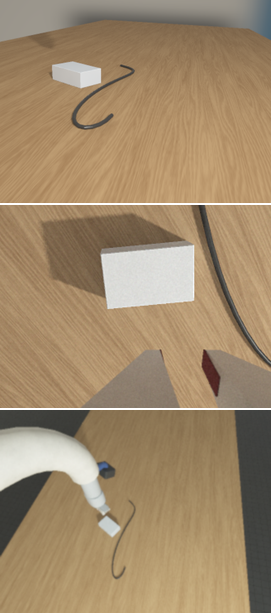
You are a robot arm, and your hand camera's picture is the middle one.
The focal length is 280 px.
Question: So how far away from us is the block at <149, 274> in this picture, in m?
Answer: 0.214 m

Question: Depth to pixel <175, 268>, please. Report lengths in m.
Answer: 0.214 m

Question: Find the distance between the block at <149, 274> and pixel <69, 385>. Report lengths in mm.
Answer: 138 mm

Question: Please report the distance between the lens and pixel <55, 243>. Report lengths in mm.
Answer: 226 mm

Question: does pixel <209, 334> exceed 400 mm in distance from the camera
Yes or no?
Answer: No

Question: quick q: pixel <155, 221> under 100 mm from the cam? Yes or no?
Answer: No

